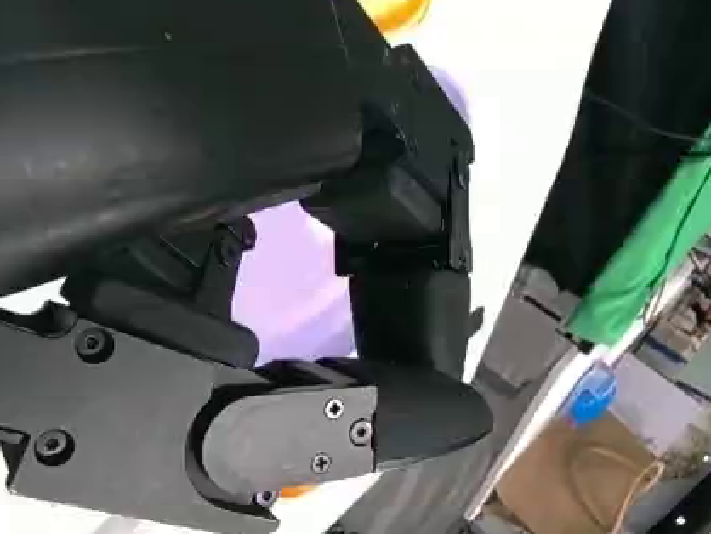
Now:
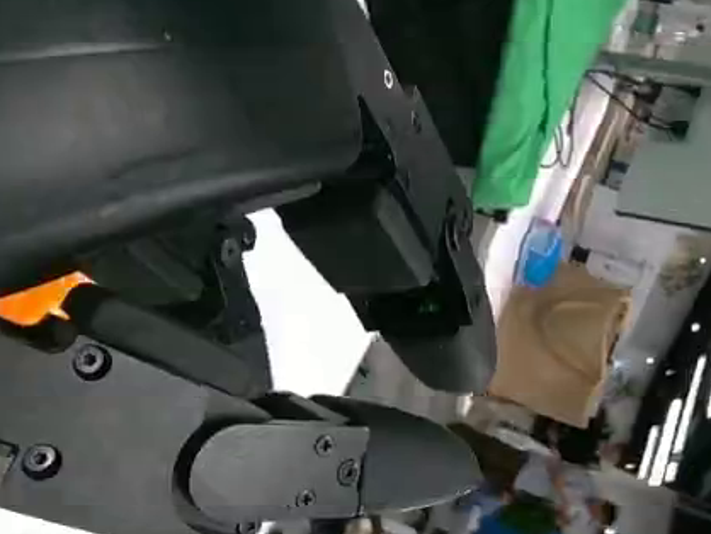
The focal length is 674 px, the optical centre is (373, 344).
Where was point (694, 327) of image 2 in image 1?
[679, 520]
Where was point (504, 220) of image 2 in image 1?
[586, 351]
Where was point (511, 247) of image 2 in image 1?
[571, 379]
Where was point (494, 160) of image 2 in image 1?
[602, 296]
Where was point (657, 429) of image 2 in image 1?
out of view
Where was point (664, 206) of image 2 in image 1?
out of view
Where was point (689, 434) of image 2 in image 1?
out of view
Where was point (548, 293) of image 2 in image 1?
[587, 434]
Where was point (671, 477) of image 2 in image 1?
out of view
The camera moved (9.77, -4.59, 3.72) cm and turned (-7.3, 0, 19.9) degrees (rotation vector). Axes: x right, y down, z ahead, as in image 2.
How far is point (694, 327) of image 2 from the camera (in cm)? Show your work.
Match in image 1: (679, 520)
Lens distortion: small
Without the rotation = (679, 520) rotated by (7.3, 0, -19.9) degrees = (701, 321)
Parallax in x = 701 - 694 = 7 px, too small to triangulate
Depth by eye ≈ 591.4 cm
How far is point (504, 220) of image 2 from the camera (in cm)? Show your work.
Match in image 1: (586, 351)
Lens distortion: small
Without the rotation = (586, 351) rotated by (7.3, 0, -19.9) degrees = (564, 192)
Parallax in x = 564 - 504 = 60 px
Pixels from centre = 564 - 373 = 191 px
Depth = (focal length × move right - pixels from centre × move ahead) / parallax = (674 × 9.77 - 191 × 3.72) / 60 = (6584.98 - 710.52) / 60 = 5874.46 / 60 = 97.9 cm
